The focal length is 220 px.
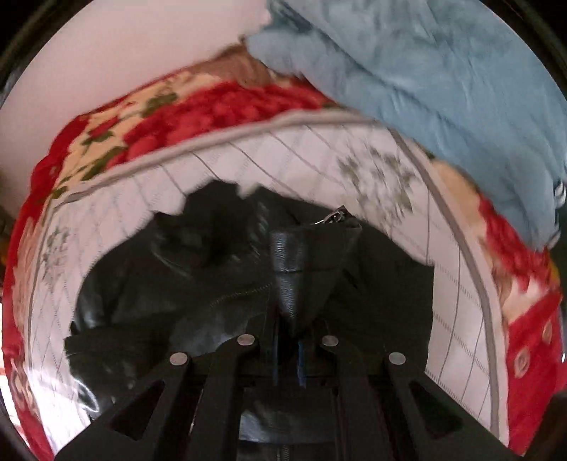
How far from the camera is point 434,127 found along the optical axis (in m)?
0.323

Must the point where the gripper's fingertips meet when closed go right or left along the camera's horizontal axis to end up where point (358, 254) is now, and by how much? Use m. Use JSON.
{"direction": "right", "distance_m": 0.078}

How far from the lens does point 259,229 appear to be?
241mm

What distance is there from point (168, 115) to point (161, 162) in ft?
0.640

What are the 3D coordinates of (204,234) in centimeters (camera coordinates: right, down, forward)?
(-9.5, -0.6, 23.8)

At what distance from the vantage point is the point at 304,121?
14.55 inches

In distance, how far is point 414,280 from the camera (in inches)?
8.15

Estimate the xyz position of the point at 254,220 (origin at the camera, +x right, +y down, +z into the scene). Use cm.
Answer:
(-3.7, -2.3, 24.7)

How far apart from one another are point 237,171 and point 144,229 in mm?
166

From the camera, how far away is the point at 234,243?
0.242 meters

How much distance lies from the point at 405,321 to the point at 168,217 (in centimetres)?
30.5

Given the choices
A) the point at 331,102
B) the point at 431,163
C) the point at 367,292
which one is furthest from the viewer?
the point at 331,102

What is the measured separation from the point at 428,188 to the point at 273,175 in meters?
0.248

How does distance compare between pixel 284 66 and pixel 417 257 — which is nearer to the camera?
pixel 417 257

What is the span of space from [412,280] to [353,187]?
0.156 metres

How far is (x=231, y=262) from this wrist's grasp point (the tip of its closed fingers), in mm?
115

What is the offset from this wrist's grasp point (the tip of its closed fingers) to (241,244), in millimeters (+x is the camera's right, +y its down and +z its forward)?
(-51, -29, 109)

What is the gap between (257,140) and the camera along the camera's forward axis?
1.169 feet

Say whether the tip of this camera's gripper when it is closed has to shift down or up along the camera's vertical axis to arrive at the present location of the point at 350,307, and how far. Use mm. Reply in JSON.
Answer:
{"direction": "down", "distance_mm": 29}

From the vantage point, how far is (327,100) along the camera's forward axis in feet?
1.380

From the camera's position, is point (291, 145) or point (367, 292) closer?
point (367, 292)

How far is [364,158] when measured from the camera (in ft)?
1.063

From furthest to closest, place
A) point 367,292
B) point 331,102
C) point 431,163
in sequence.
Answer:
point 331,102, point 431,163, point 367,292

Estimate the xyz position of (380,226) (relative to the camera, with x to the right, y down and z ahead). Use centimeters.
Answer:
(12.1, -1.7, 26.2)

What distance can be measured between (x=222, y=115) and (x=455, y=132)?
1.626ft

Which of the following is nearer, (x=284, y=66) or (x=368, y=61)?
(x=368, y=61)

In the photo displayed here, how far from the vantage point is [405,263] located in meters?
0.218
